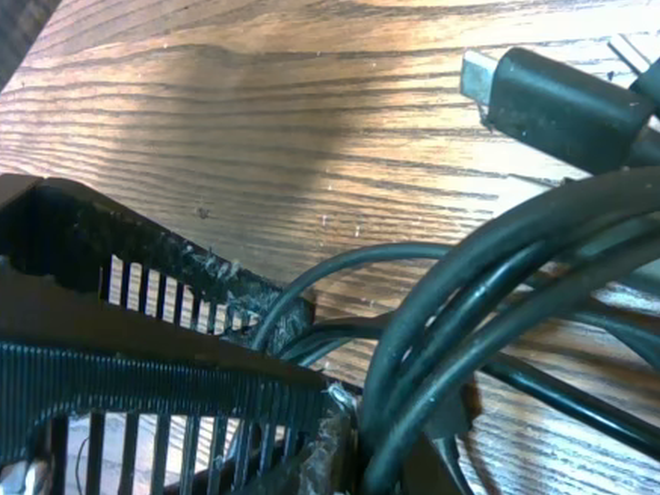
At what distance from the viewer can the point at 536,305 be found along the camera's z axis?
61 millimetres

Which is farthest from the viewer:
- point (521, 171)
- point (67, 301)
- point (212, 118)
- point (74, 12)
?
point (74, 12)

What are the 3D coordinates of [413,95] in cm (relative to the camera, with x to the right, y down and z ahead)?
(2.3, -4.1, 13.0)

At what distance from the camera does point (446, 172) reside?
124 mm

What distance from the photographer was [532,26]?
0.109 metres

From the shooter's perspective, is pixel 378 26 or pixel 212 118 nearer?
pixel 378 26

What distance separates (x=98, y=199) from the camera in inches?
5.22

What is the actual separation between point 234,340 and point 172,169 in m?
0.083

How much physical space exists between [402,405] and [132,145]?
0.608 feet

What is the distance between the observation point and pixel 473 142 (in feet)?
0.392

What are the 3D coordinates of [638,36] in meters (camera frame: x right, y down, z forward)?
(0.065, -0.044, 0.095)

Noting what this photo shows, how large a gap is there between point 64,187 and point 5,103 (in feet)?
0.686

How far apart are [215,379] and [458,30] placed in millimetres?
100

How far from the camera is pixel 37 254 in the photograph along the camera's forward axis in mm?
129

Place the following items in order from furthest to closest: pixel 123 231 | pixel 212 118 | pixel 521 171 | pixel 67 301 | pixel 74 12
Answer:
pixel 74 12 → pixel 212 118 → pixel 123 231 → pixel 521 171 → pixel 67 301

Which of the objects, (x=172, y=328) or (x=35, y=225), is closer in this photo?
(x=172, y=328)

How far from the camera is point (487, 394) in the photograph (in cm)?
11.9

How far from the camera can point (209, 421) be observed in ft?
0.568

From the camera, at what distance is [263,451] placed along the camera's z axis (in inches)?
3.81

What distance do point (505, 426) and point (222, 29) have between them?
0.157 meters

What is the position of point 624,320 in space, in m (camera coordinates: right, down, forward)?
(0.062, 0.015, 0.096)

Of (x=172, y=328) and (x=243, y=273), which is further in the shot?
(x=243, y=273)

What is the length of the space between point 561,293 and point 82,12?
254 mm
